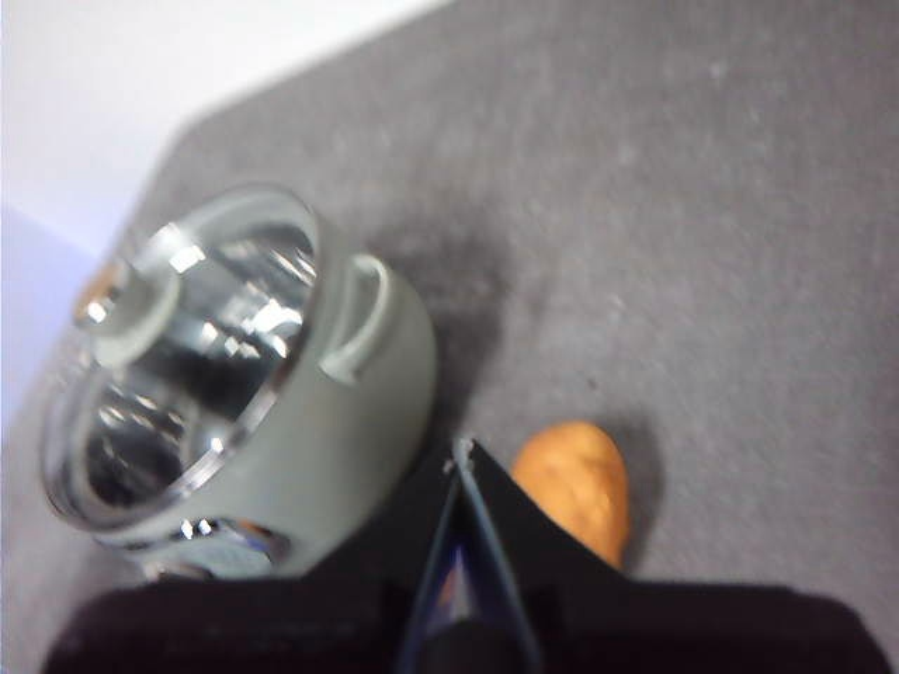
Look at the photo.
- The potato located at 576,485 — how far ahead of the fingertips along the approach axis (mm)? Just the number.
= 142
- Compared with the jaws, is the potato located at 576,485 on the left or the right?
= right
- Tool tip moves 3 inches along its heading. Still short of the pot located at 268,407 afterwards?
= Yes
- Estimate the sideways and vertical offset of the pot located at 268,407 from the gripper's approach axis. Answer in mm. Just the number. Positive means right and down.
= [-97, 78]
